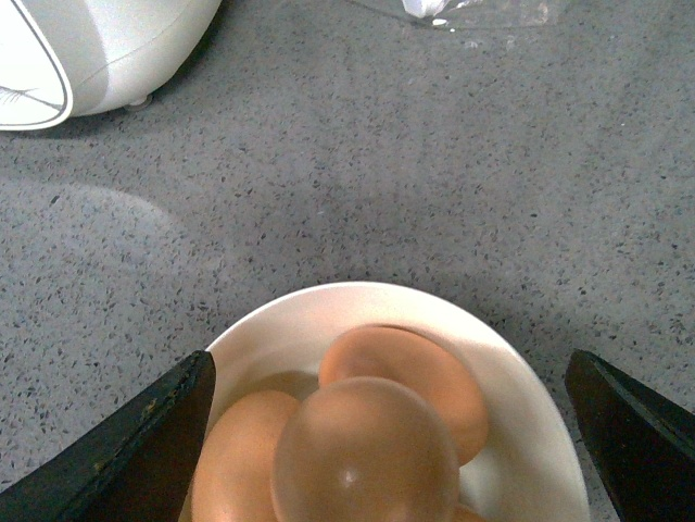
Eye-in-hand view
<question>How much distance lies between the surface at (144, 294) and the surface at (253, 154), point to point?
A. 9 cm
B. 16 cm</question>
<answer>A.</answer>
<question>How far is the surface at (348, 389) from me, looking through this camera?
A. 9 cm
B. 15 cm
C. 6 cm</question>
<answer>A.</answer>
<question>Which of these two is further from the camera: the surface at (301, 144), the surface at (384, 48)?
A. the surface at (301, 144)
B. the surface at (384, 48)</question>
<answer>B.</answer>
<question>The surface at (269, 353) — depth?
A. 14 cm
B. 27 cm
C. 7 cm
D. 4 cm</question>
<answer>A.</answer>
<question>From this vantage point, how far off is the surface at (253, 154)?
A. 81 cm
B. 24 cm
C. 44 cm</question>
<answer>B.</answer>
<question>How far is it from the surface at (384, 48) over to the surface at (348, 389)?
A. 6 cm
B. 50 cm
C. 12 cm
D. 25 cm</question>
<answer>D.</answer>
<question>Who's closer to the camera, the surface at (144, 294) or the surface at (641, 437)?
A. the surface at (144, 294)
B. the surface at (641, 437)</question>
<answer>B.</answer>
